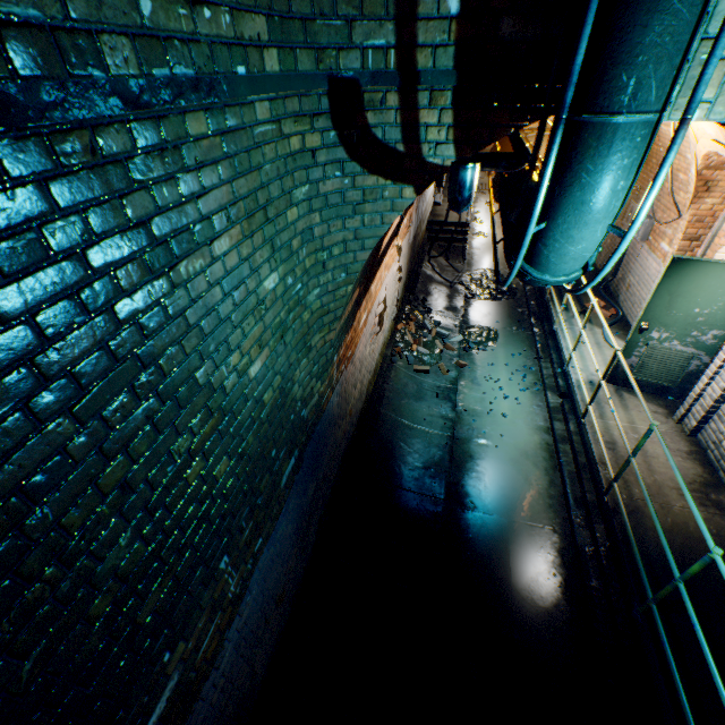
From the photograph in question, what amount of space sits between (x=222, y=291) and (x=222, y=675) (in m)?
2.37

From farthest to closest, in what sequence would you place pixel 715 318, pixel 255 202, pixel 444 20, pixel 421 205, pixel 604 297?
pixel 421 205, pixel 604 297, pixel 715 318, pixel 444 20, pixel 255 202

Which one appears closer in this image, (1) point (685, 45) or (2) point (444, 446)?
(1) point (685, 45)

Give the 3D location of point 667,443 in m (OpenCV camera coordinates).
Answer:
(4.11, 1.09, 4.88)

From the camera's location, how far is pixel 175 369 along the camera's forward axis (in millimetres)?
1493

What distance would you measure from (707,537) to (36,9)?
14.4ft

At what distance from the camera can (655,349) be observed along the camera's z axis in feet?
17.0

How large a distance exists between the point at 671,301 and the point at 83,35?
6149mm

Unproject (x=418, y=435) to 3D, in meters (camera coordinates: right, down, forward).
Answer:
(0.95, 1.23, 6.11)

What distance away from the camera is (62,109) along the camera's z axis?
94cm

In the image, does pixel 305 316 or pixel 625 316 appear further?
pixel 625 316

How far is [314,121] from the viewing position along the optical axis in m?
2.21

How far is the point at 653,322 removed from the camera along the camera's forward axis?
5016 mm

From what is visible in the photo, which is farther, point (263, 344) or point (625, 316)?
point (625, 316)

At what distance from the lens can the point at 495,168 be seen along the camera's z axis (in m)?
3.10

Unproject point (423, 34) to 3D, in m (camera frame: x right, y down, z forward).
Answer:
(0.35, -1.88, 2.08)

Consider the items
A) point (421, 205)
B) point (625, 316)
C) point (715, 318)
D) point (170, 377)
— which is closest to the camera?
point (170, 377)

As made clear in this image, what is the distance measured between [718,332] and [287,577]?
6020mm

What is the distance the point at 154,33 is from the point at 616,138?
1.92 meters

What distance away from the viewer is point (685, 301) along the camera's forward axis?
15.5ft

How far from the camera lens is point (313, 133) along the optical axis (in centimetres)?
223

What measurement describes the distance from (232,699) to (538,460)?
16.8ft

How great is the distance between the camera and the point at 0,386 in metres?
0.90
